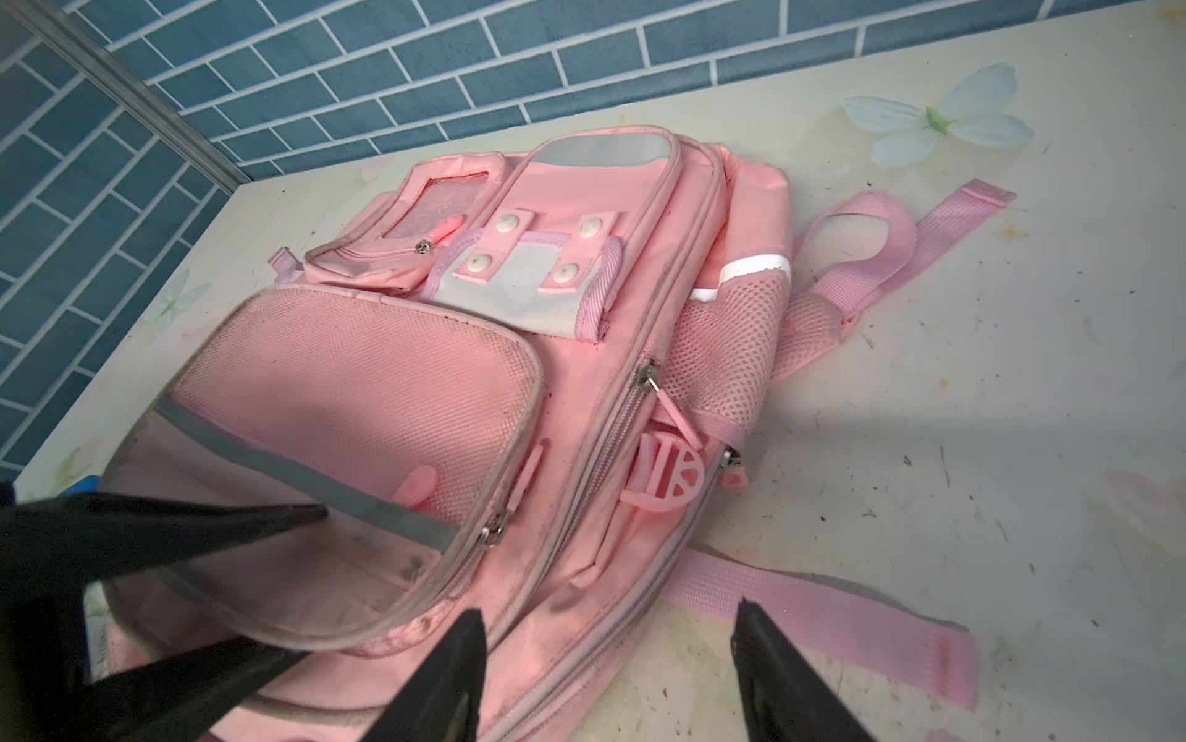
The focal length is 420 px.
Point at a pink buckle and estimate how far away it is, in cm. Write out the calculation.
Location: (677, 472)
Edge pixels: (652, 511), (681, 438)
Size in the image = √((681 - 652)² + (511 - 438)²) = 79 px
Actual size ≈ 3.1 cm
Depth = focal length · actual size / size in the image = 420 · 3.1 / 79 = 16.5 cm
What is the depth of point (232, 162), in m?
0.666
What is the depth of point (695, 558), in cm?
21.6
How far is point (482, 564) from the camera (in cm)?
15.9
